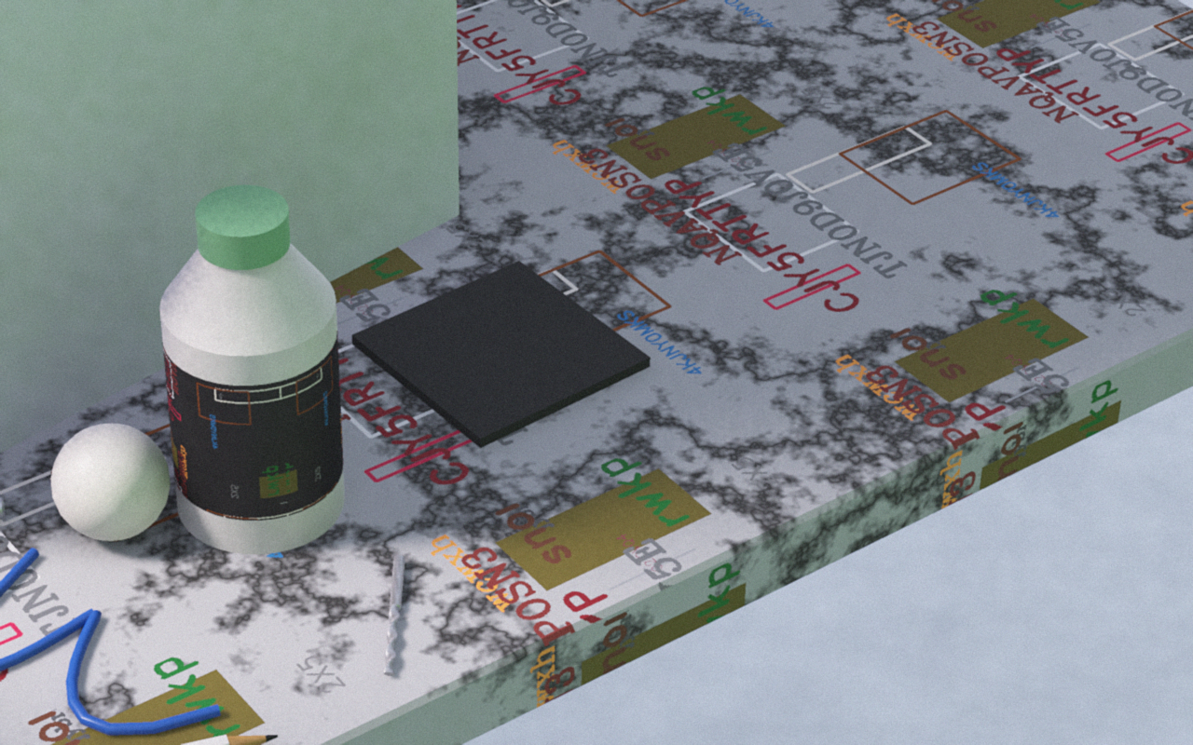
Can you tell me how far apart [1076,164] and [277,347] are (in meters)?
0.399

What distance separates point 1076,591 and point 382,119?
52.60 inches

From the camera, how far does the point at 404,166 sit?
1137 millimetres

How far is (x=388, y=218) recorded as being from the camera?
1.144m

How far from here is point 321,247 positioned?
1.123 meters

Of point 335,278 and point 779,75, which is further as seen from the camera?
point 779,75

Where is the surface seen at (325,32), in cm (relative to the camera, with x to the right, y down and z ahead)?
(-9.8, -12.3, 107.2)

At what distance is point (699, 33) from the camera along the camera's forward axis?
1290mm

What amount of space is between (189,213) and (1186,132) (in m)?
0.427

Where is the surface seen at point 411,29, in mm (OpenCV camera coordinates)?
(-69, -128, 1105)

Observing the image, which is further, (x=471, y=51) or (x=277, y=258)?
(x=471, y=51)

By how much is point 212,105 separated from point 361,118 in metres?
0.076

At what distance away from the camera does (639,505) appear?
3.387 ft

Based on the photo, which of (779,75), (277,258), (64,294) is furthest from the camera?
(779,75)

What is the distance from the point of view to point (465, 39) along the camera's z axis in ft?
4.206

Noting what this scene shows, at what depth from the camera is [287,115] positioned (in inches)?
42.41

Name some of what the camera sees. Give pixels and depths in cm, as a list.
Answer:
- bottle (253, 381): 96.4 cm

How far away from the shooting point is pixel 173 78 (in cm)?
102.8
